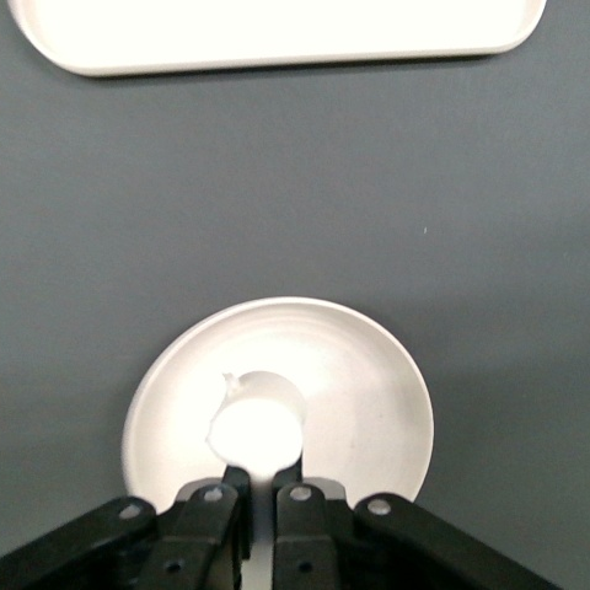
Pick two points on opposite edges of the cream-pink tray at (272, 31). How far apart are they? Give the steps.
Physical size ~ 28.8 cm
Edges: (27, 38), (526, 38)
Size in pixels = 526 - 27 = 499 px
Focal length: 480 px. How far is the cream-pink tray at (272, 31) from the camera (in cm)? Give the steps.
Distance = focal length * physical size / size in pixels = 480 * 28.8 / 499 = 27.7 cm
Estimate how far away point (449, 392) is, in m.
0.34
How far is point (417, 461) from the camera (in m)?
0.31
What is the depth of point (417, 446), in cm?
31.4
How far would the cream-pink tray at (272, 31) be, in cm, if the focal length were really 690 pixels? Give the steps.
Distance = focal length * physical size / size in pixels = 690 * 28.8 / 499 = 39.8 cm
